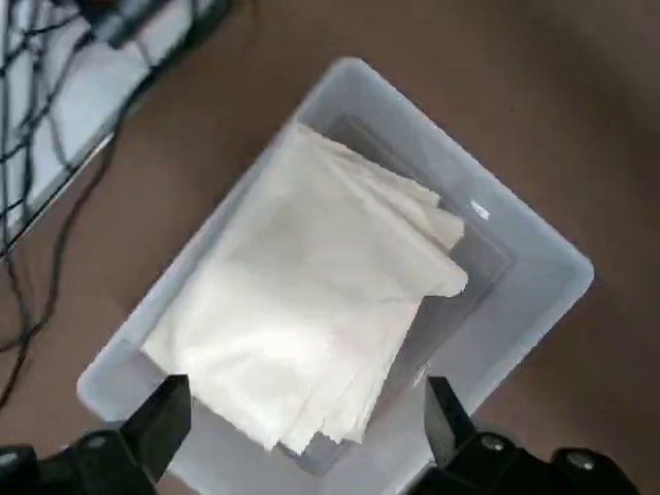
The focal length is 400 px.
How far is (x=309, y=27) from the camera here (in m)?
0.368

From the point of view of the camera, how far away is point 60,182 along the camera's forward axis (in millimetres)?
379

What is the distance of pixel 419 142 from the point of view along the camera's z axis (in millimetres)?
312

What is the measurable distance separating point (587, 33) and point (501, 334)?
289 mm

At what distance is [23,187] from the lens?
375mm

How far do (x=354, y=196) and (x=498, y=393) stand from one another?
0.822 feet

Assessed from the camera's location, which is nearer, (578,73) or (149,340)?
(149,340)

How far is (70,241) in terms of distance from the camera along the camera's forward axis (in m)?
0.386

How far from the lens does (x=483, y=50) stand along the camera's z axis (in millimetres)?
369

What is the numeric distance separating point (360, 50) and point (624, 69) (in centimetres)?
24.7

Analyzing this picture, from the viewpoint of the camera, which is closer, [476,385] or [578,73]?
[476,385]

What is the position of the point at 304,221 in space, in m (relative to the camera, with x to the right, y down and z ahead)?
(-0.021, -0.025, 0.314)

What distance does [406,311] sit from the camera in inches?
12.86

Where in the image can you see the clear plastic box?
(535, 299)

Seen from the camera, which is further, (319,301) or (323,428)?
(323,428)

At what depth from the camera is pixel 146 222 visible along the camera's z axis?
38.4 cm

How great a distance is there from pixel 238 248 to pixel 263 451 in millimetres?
213

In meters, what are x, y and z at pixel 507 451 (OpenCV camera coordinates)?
(0.041, 0.046, 0.093)
